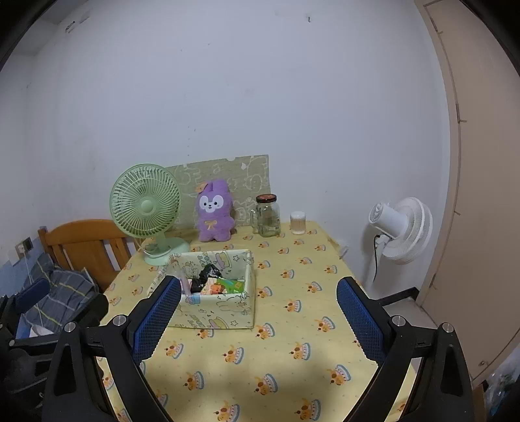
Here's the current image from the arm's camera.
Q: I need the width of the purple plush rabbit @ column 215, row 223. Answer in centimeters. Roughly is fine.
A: Approximately 12 centimeters.
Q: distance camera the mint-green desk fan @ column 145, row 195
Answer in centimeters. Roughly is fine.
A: Approximately 47 centimeters.
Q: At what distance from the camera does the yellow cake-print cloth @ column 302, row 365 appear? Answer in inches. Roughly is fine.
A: About 10 inches.
